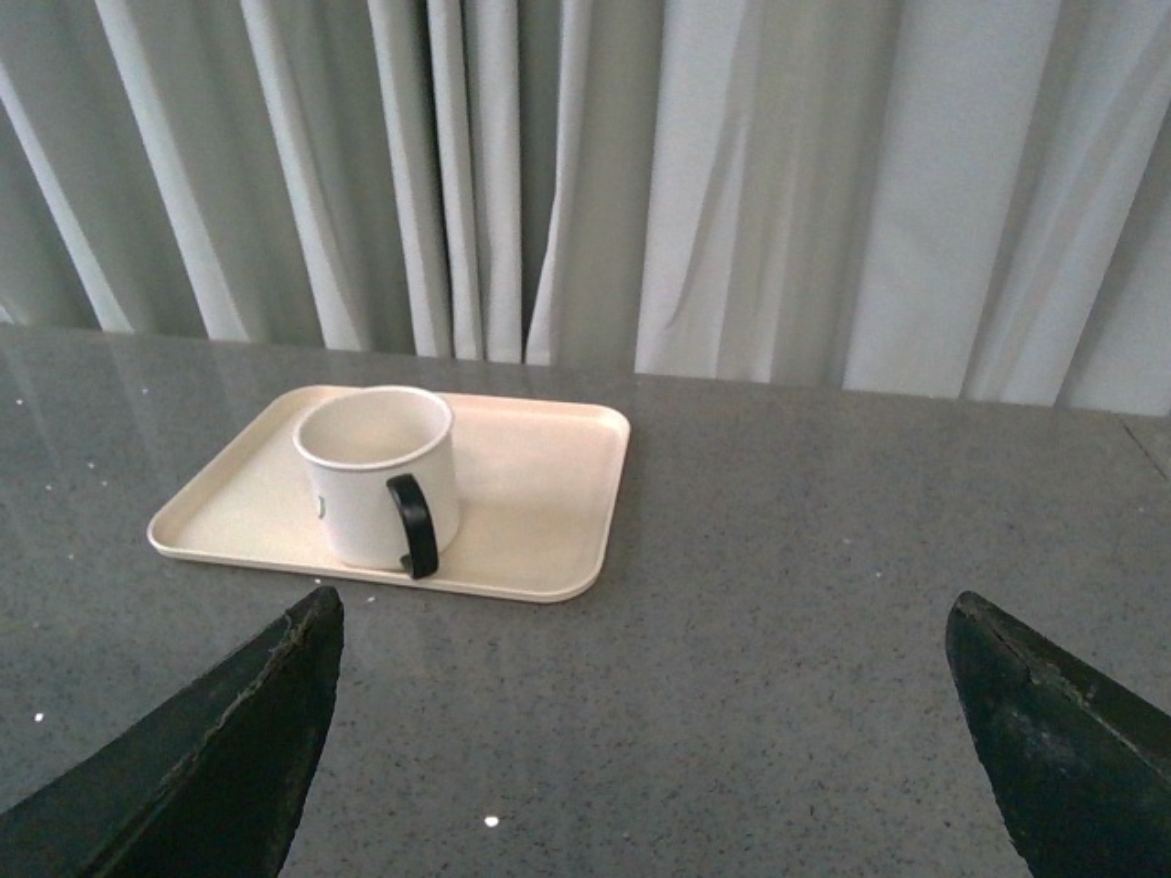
- the mug real width (mm): 84
- the mug length (mm): 118
- camera depth of the mug (mm): 497
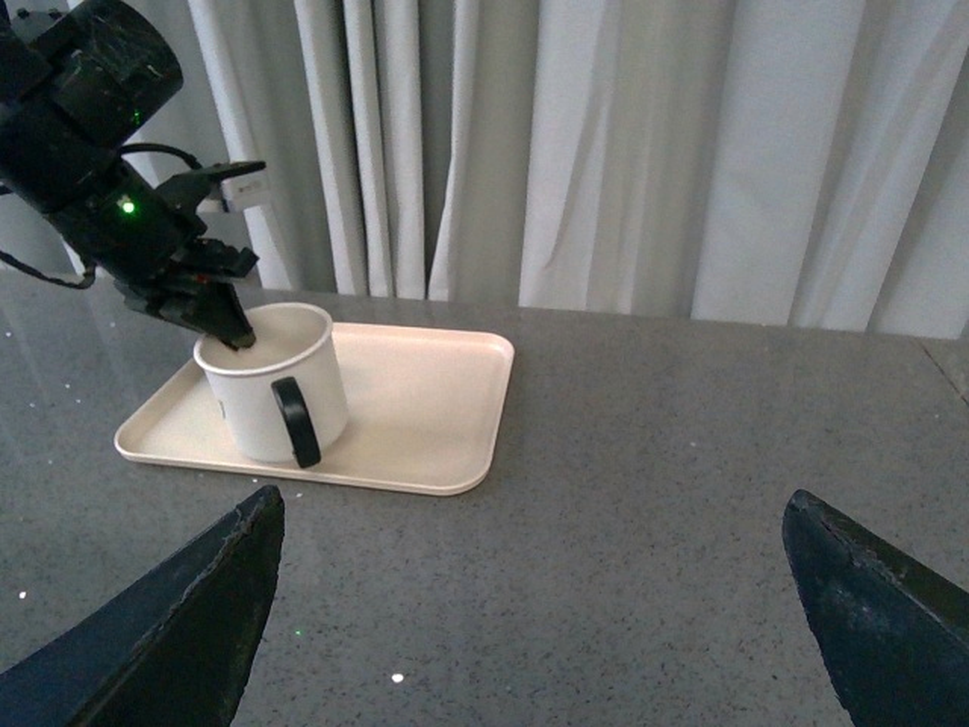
- camera depth of the mug (mm): 407
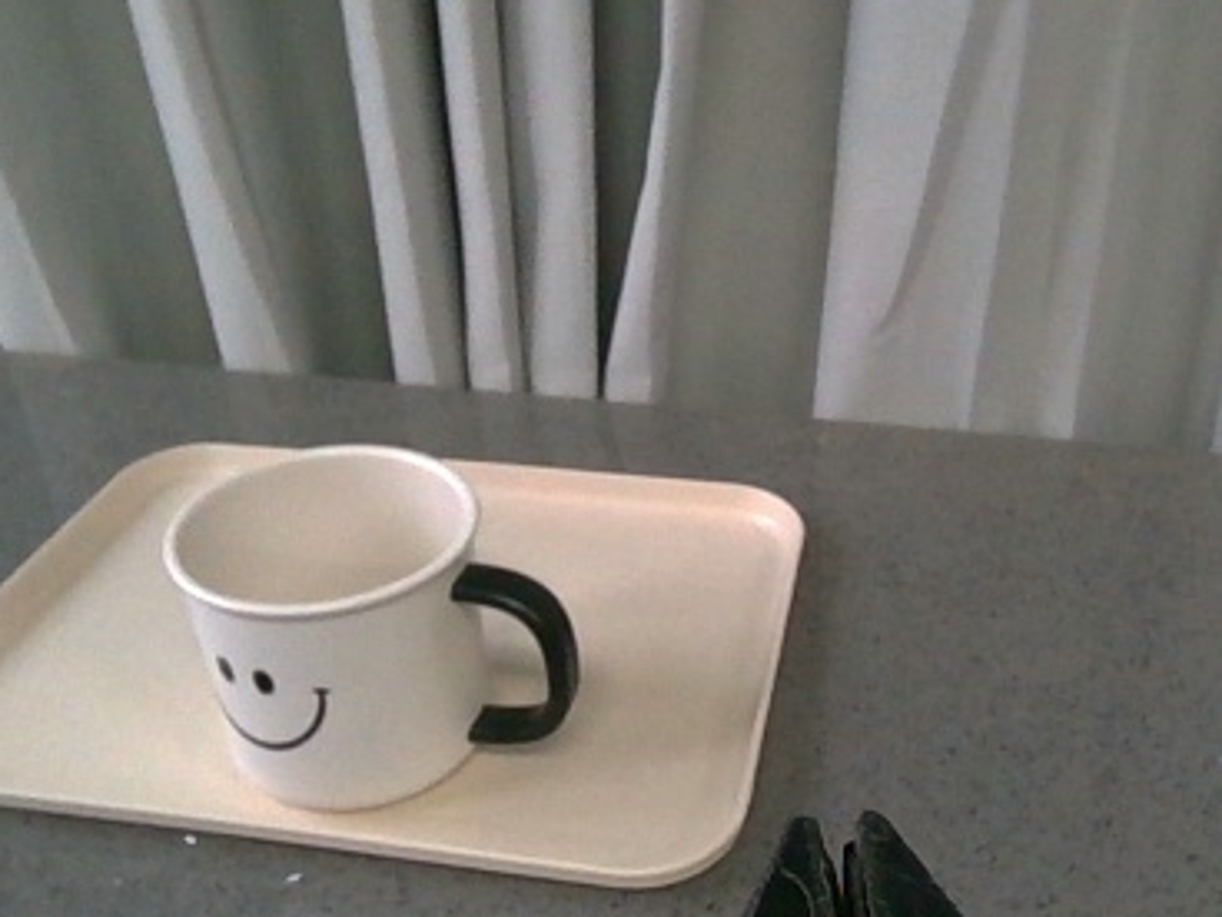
- camera depth of the mug (mm): 385
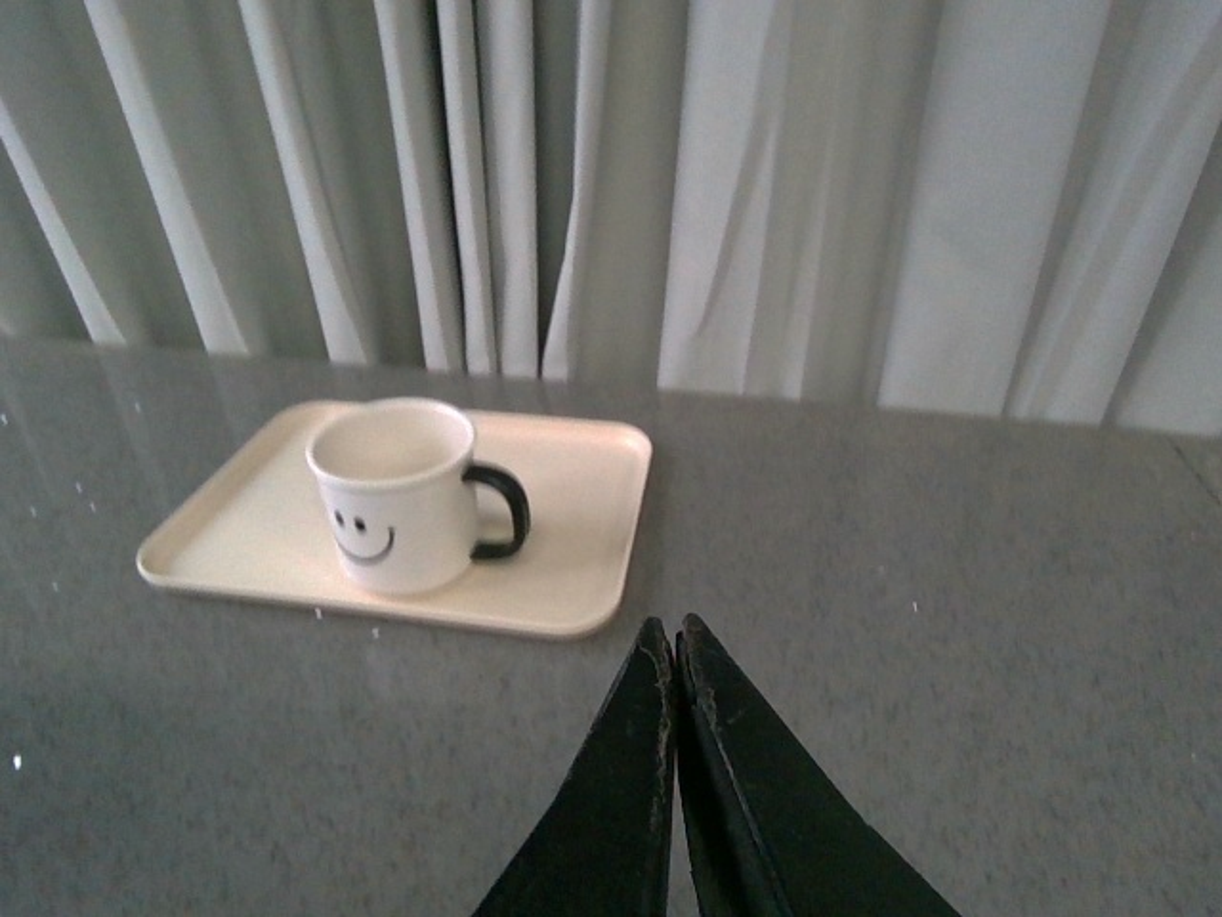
- camera depth of the plate (mm): 504
